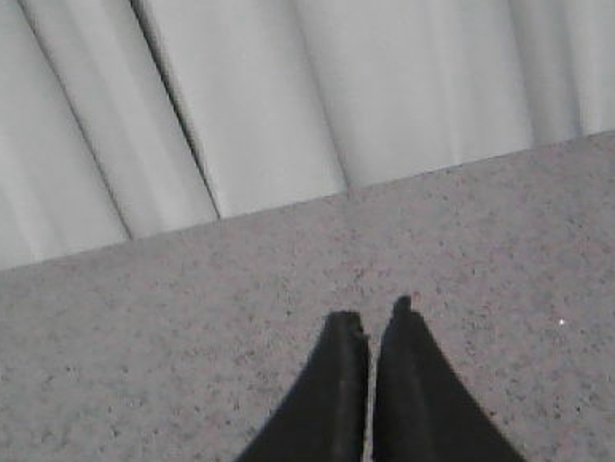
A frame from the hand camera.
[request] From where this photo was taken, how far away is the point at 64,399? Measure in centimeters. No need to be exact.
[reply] 50
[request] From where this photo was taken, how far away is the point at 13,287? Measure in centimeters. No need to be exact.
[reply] 63
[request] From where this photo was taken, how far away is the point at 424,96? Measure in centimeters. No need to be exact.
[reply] 61
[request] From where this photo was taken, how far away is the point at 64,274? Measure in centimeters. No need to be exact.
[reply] 63
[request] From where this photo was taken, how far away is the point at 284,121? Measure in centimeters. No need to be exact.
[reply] 60
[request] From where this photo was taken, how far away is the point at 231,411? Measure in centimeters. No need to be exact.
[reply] 45
